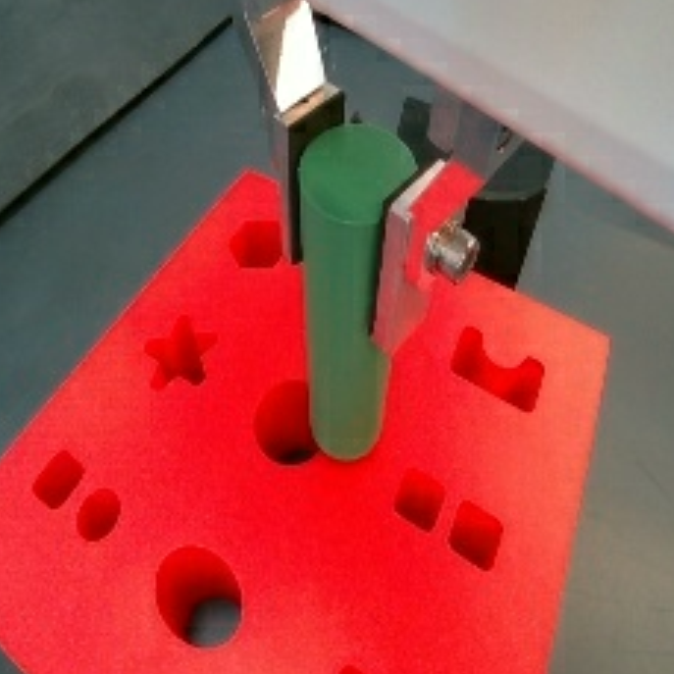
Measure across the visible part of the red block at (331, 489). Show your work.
Physical span: about 24.0 cm
Edges: (24, 429), (570, 537)
Span in pixels = sqrt((570 - 24)^2 + (537 - 429)^2) = 557 px
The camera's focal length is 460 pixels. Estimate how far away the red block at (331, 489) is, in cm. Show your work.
Depth = focal length * physical span / span in pixels = 460 * 24.0 / 557 = 19.8 cm
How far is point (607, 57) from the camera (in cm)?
6.1
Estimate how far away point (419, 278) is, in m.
0.118
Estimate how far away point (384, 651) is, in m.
0.165
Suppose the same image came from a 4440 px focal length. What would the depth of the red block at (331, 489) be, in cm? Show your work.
Depth = focal length * physical span / span in pixels = 4440 * 24.0 / 557 = 191.3 cm
